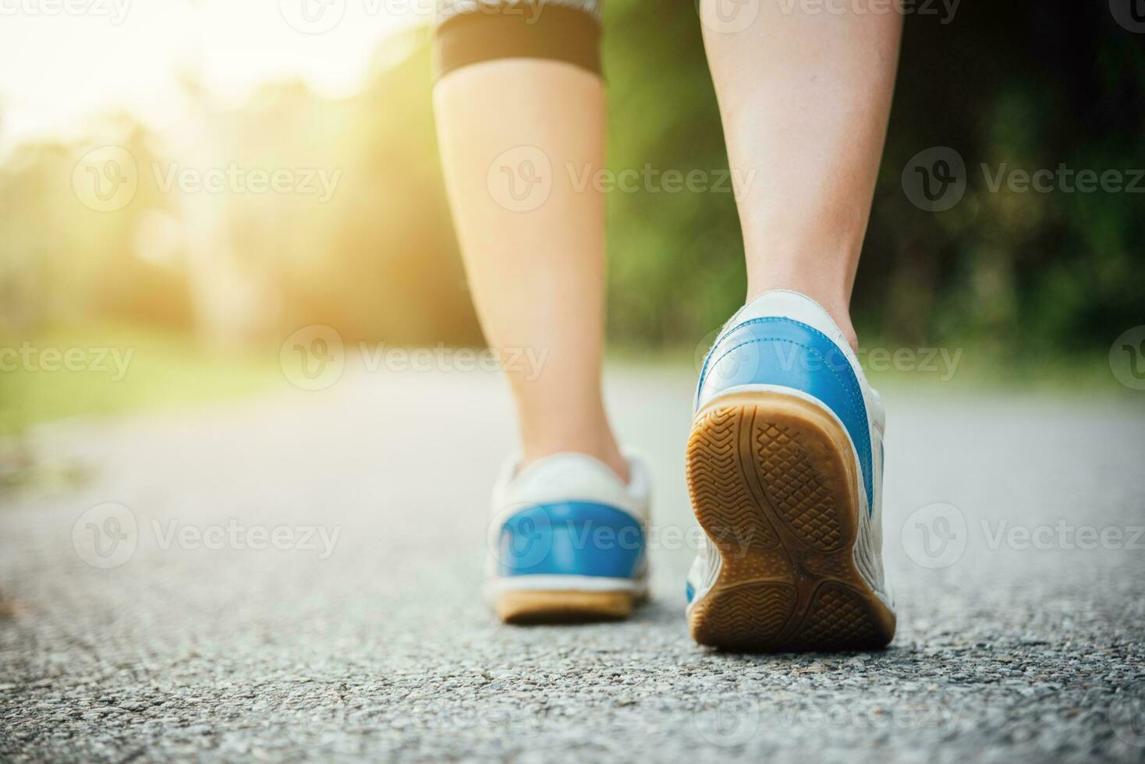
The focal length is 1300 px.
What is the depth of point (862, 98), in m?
0.651
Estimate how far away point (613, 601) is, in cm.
75.4
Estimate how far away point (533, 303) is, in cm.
77.3
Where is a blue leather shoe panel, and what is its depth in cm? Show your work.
Location: (790, 369)
Endpoints: (724, 335), (866, 415)
Span in the image = √((866 - 724)² + (415 - 335)²) = 163 px
True span ≈ 7.6 cm
Distance from the camera = focal length · true span / span in the image = 1300 · 7.6 / 163 = 60.6 cm
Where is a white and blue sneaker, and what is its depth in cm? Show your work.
Location: (787, 486)
Endpoints: (780, 291), (794, 648)
Span in the image = √((794 - 780)² + (648 - 291)²) = 357 px
True span ≈ 16.7 cm
Distance from the camera = focal length · true span / span in the image = 1300 · 16.7 / 357 = 60.8 cm
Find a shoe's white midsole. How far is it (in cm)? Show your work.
Location: (562, 585)
Endpoints: (486, 583), (647, 585)
Span in the image = √((647 - 486)² + (585 - 583)²) = 161 px
True span ≈ 9.3 cm
Distance from the camera = focal length · true span / span in the image = 1300 · 9.3 / 161 = 75.1 cm
